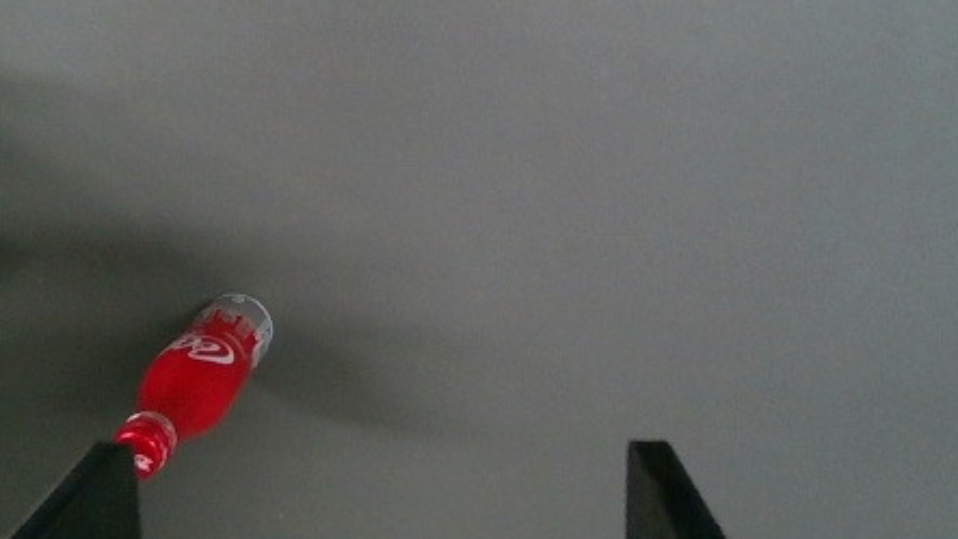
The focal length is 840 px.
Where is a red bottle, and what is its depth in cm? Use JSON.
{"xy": [195, 377], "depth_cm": 47.3}
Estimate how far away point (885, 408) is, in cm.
59.4
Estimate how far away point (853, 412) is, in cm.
59.5
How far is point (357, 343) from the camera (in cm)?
59.7
